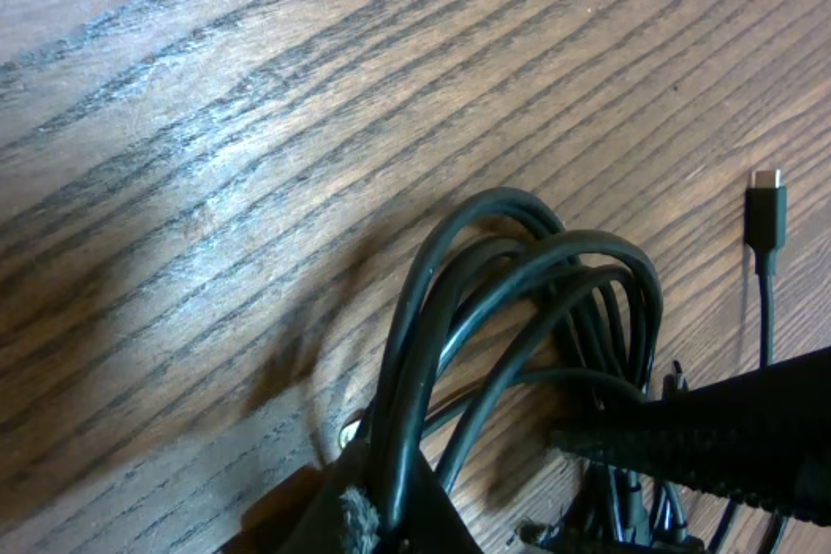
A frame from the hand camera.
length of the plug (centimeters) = 4.1
